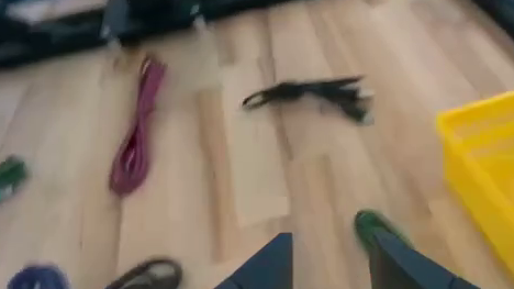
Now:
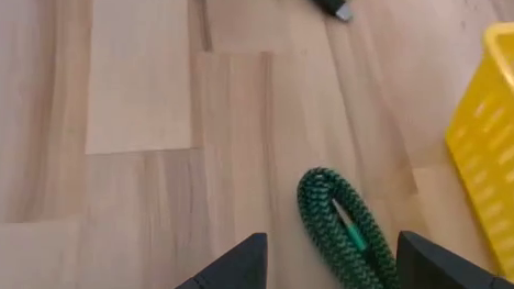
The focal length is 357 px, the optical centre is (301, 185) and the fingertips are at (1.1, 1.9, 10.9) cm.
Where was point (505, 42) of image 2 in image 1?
[451, 120]
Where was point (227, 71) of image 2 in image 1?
[304, 170]
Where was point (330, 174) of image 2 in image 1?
[371, 212]
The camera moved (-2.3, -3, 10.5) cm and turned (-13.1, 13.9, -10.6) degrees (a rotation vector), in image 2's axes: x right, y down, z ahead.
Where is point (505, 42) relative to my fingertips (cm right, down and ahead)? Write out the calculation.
Match in image 1: (451, 120)
Lens distortion: small
With the camera's turn undone = (451, 120) rotated by (13.1, -13.9, 10.6) degrees = (379, 60)
Parallax in x = 379 - 505 = -126 px
Pixels from centre = 379 - 301 = 78 px
Depth = (focal length · move right - pixels from centre · move ahead) / parallax = (357 · (-2.3) - 78 · 10.5) / (-126) = (-821.1 - 819) / (-126) = -1640.1 / (-126) = 13.0 cm
Right of the camera = (x - centre x) · depth / focal length = (505 - 301) · 13.0 / 357 = 7.4 cm
Down from the camera = (y - centre y) · depth / focal length = (42 - 185) · 13.0 / 357 = -5.2 cm
From the fingertips = (right, down, depth) - fingertips = (7.4, -5.2, 13.0) - (1.1, 1.9, 10.9) = (6.3, -7.1, 2.1) cm
Is that point where the fingertips would close? no
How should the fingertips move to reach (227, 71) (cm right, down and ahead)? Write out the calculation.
Match in image 1: (304, 170)
Lens distortion: small
With the camera's turn undone = (304, 170) rotated by (13.1, -13.9, 10.6) degrees = (225, 77)
Parallax in y = 77 - 71 = 6 px, too small to triangulate
Depth ≈ 16.7 cm
Right of the camera = (x - centre x) · depth / focal length = (227 - 301) · 16.7 / 357 = -3.5 cm
Down from the camera = (y - centre y) · depth / focal length = (71 - 185) · 16.7 / 357 = -5.3 cm
From the fingertips = (right, down, depth) - fingertips = (-3.5, -5.3, 16.7) - (1.1, 1.9, 10.9) = (-4.6, -7.2, 5.8) cm
Is that point where the fingertips would close? no
